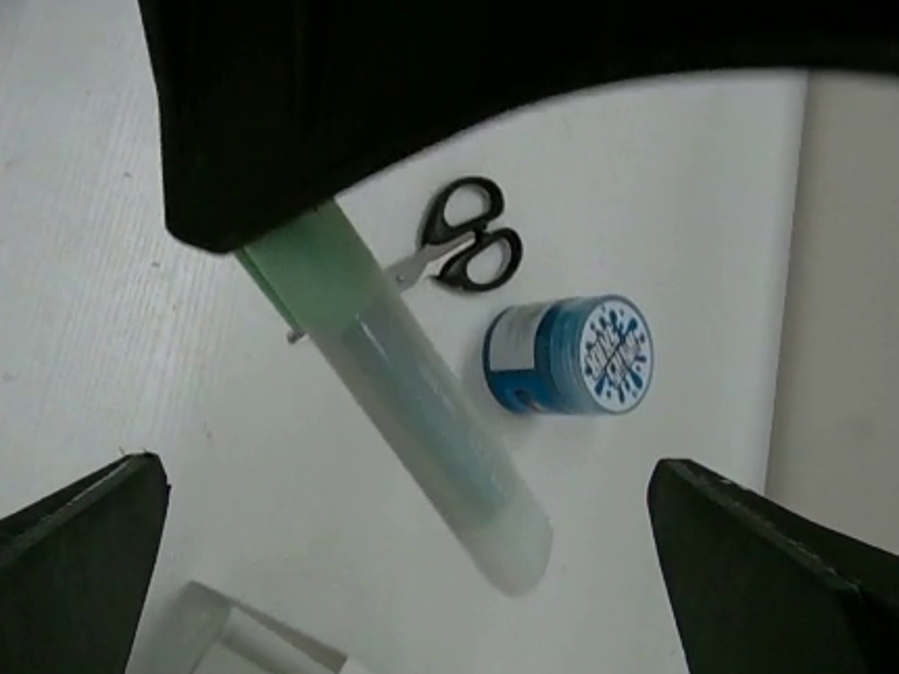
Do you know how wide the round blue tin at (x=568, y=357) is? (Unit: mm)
Maybe 60 millimetres.
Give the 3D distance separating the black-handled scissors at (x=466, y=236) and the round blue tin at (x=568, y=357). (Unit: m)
0.092 metres or so.
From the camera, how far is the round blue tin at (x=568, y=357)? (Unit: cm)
Looks like 41.8 centimetres.
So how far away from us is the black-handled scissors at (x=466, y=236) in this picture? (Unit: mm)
Roughly 456 millimetres.
